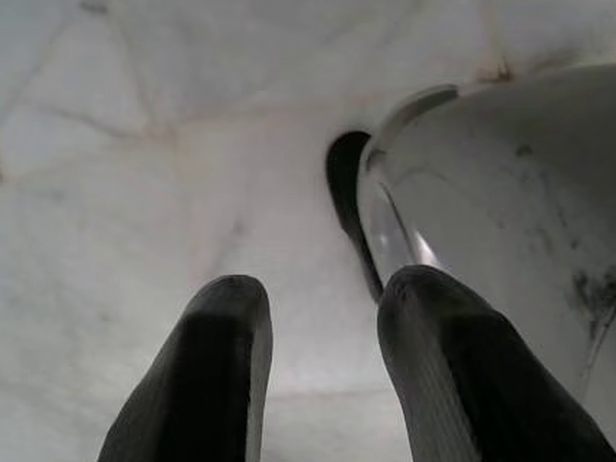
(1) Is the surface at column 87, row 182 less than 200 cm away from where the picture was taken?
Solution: Yes
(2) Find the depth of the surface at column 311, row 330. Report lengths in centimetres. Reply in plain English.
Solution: Looking through the camera, the surface at column 311, row 330 is about 65.9 cm away.
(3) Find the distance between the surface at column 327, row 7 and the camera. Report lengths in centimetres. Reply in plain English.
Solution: The distance from the camera to the surface at column 327, row 7 is 63.1 cm.
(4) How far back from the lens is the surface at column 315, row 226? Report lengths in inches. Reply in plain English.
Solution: Measured from the camera, the surface at column 315, row 226 is 25.6 in away.
